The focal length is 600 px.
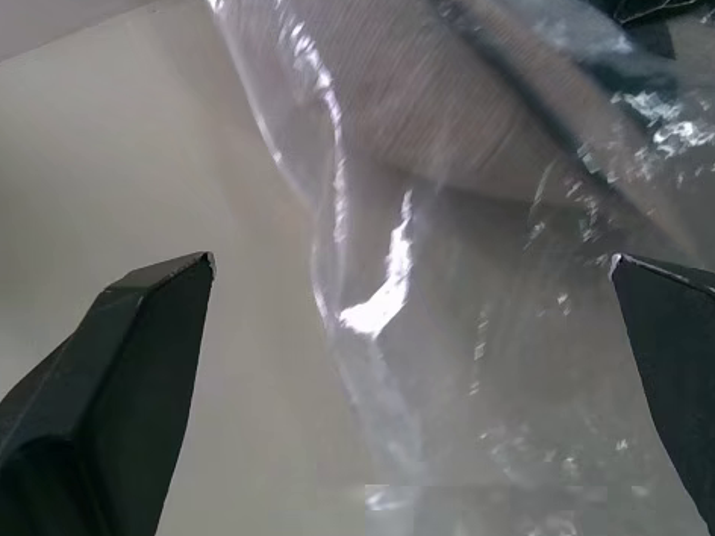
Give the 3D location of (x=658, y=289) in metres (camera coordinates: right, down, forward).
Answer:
(0.046, 0.003, 0.090)

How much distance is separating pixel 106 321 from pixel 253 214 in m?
0.133

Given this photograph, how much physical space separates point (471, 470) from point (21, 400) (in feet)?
0.451

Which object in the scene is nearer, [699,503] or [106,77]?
[699,503]

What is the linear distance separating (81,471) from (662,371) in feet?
0.257

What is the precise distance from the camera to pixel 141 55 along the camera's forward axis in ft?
0.786

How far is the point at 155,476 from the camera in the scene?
7.7 cm

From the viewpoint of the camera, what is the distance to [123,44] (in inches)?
9.49

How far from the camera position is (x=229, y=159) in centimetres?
21.6

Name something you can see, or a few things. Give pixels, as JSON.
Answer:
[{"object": "bag", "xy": [487, 379]}]

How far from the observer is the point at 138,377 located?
0.072m

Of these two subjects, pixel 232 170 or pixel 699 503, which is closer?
pixel 699 503

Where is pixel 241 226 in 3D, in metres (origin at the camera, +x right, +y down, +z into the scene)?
(-0.039, -0.014, 0.201)

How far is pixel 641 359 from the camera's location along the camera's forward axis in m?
0.094

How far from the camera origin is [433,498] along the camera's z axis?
0.169 m

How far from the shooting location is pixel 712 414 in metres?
0.076
